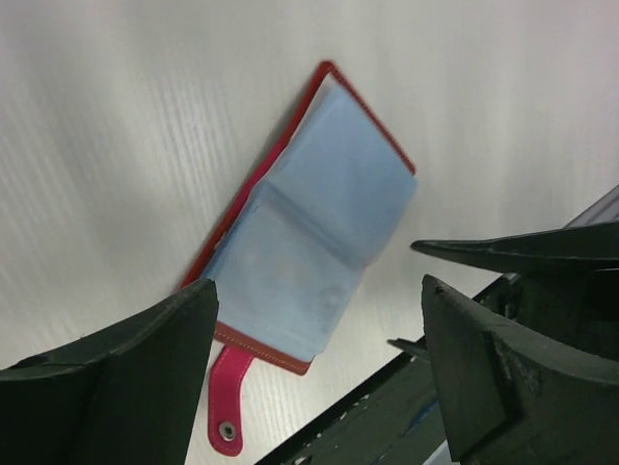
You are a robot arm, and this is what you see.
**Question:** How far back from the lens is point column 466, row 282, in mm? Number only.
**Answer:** 361

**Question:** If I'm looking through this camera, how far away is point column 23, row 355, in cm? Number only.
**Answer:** 16.2

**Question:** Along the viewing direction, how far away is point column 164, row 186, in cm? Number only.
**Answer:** 18.2

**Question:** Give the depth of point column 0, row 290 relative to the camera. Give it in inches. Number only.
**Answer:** 6.0

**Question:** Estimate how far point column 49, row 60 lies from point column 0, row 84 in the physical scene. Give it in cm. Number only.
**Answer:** 1.8

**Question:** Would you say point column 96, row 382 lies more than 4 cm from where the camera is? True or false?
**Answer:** True

